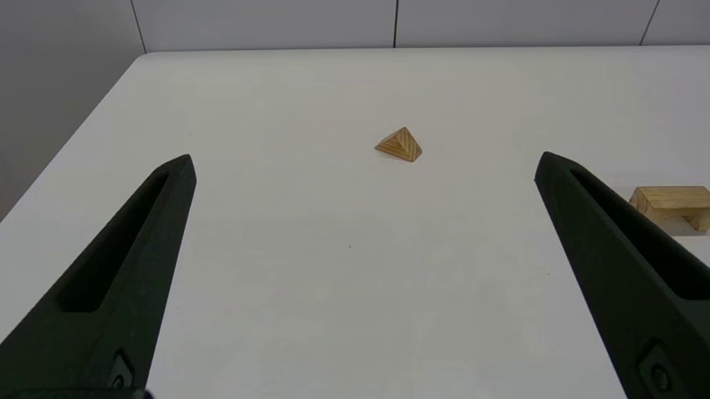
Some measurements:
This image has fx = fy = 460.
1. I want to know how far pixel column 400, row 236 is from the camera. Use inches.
Roughly 15.7 in from the viewpoint.
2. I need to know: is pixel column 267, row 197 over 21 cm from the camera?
Yes
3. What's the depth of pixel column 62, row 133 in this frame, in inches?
Approximately 31.7 in.
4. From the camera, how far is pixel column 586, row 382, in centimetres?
30.4 cm.
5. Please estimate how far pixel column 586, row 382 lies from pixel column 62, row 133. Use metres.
That's roughly 0.884 m.
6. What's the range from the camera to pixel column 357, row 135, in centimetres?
Estimated at 51.8 cm.
